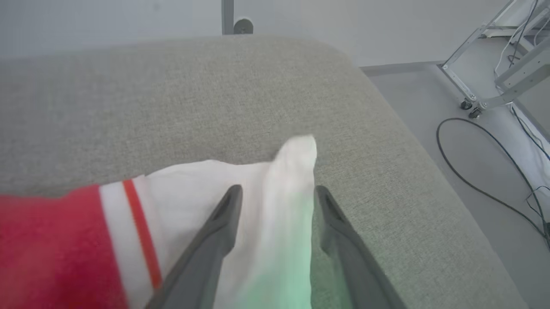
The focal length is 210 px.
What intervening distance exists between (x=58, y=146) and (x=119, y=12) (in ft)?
0.766

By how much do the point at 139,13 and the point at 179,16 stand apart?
0.054 meters

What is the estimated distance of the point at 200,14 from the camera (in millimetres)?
329

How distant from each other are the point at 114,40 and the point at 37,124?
0.209 meters

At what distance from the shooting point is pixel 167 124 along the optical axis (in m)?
0.176

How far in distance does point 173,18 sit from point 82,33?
0.123 meters

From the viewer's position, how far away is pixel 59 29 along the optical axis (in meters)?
0.260

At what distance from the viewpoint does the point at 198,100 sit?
0.196m

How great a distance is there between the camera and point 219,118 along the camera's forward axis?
0.189 m

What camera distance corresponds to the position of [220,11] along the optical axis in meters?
0.342

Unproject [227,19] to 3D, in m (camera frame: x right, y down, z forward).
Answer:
(-0.079, -0.231, 0.360)

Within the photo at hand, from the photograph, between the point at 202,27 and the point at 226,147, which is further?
the point at 202,27

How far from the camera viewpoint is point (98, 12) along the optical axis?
267 millimetres

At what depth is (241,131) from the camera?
0.608 ft

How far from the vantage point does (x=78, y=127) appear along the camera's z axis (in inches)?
6.34

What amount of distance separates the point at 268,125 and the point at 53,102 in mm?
182

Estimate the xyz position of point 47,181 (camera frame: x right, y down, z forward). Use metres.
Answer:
(-0.153, 0.018, 0.136)

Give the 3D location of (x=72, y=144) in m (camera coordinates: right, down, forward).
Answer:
(-0.150, -0.007, 0.153)

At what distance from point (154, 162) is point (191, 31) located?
28.3 cm

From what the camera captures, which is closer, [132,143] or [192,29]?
[132,143]

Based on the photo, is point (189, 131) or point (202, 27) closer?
point (189, 131)
